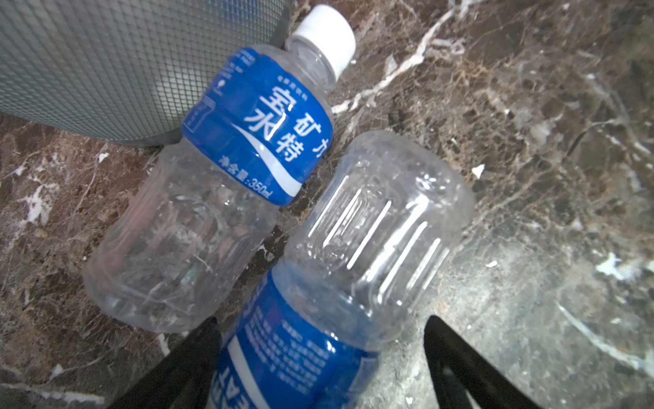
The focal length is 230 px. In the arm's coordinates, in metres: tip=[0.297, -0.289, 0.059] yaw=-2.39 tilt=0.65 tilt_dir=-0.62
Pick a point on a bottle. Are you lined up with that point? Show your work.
Bottle: at (173, 254)
Going straight down, the gripper lands at: (318, 329)
Gap right in the image ≈ -0.059 m
Gap up in the image ≈ 0.029 m
Image right, in the arm's axes = (cos(yaw), sin(yaw)) = (cos(-2.39), sin(-2.39)) = (-0.731, -0.683)
Image up, in the arm's axes = (-sin(yaw), cos(yaw)) = (0.683, -0.731)
Move = gap right × image right + gap up × image up = -0.059 × (-0.731, -0.683) + 0.029 × (0.683, -0.731) = (0.063, 0.019) m
Goal = tip + move = (0.297, -0.289) + (0.063, 0.019) = (0.360, -0.270) m
Length of the move = √(0.063² + 0.019²) = 0.066 m
Lined up (within 0.02 m)? 0.066 ≥ 0.02, so no
